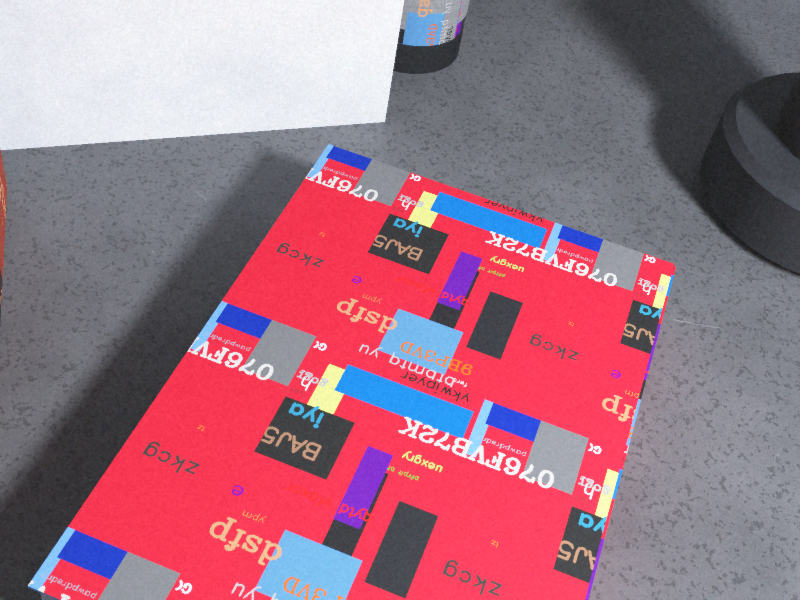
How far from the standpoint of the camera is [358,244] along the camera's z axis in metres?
0.36

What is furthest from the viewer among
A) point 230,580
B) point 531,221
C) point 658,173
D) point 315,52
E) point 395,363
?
point 658,173

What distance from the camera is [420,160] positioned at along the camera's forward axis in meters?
0.45

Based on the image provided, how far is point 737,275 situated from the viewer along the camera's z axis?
0.42m

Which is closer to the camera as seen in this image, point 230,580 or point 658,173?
point 230,580

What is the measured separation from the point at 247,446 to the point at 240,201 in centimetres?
13.6

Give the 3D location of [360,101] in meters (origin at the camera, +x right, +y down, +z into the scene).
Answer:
(-0.016, -0.082, 0.446)

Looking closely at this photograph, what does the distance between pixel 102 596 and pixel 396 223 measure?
0.535 ft

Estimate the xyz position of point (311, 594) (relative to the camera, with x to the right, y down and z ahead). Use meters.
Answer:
(-0.023, 0.076, 0.277)

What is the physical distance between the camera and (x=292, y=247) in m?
0.36

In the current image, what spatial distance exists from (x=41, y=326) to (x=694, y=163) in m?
0.28

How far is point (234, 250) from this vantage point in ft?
1.30

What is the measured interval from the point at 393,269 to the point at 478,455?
7.6cm

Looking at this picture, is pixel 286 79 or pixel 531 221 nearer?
pixel 531 221

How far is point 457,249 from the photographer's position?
1.215 feet

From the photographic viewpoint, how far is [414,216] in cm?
37.8

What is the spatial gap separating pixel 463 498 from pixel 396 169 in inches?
5.48

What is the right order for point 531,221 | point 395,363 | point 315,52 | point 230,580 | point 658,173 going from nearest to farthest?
point 230,580
point 395,363
point 531,221
point 315,52
point 658,173

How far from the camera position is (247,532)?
0.940ft

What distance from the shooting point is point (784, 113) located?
16.95 inches

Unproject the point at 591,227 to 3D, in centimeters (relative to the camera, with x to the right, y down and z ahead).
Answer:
(7.7, -2.9, 43.1)

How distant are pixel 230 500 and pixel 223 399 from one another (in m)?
0.03

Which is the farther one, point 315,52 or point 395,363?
point 315,52
